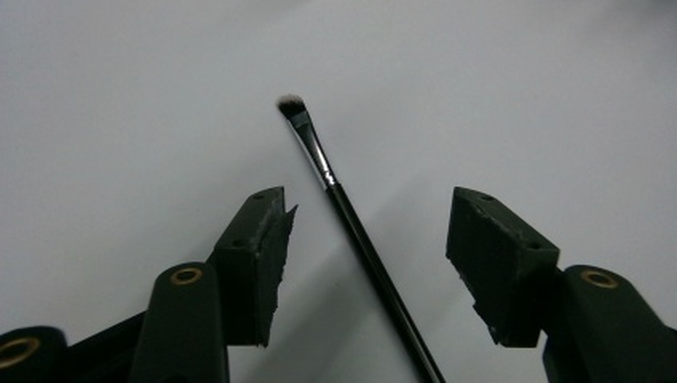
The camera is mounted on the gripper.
Quick one: depth of the spot at pixel [404, 101] (millimetres)? A rough figure will do.
177 millimeters
how far away is the spot at pixel [404, 101] from the spot at pixel [187, 331]
Answer in millimetres. A rough figure will do.
152 millimeters
If I drew a straight line from the spot at pixel [511, 280] to the spot at pixel [98, 109], how long would it be (millimetres)? A rough figure will do.
185 millimeters
Need to know if the spot at pixel [24, 134] is further from the camera than the spot at pixel [511, 280].
yes
